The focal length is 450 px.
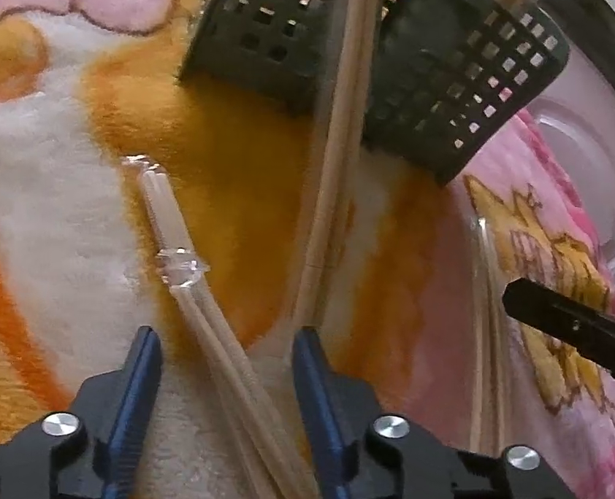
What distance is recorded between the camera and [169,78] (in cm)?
18.2

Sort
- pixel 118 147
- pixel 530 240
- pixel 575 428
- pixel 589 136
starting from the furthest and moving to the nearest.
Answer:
pixel 589 136
pixel 530 240
pixel 575 428
pixel 118 147

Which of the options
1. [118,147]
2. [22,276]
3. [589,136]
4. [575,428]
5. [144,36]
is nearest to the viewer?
[22,276]

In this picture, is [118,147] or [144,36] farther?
[144,36]

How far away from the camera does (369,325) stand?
0.558ft

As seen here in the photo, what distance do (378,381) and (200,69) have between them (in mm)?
154

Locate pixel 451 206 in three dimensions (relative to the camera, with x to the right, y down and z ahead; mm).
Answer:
(87, -25, 261)

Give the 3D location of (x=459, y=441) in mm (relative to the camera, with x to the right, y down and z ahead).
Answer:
(65, 77, 165)

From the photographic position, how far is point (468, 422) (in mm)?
174

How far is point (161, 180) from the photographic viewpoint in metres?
0.149

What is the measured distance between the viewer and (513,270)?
26.9 cm

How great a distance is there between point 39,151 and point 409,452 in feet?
0.450

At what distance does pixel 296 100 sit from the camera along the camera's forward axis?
0.707 ft

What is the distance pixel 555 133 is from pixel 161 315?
0.629 meters

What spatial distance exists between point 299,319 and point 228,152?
78 millimetres

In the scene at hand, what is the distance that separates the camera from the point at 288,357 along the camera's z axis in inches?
5.59

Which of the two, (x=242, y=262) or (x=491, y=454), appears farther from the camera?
(x=491, y=454)

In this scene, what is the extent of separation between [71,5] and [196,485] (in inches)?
8.37

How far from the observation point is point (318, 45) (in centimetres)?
19.2

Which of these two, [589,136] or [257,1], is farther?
[589,136]

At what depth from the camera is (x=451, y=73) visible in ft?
0.685

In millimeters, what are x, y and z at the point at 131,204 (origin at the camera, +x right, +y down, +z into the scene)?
(-56, -15, 137)

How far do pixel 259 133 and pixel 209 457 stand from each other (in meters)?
0.136
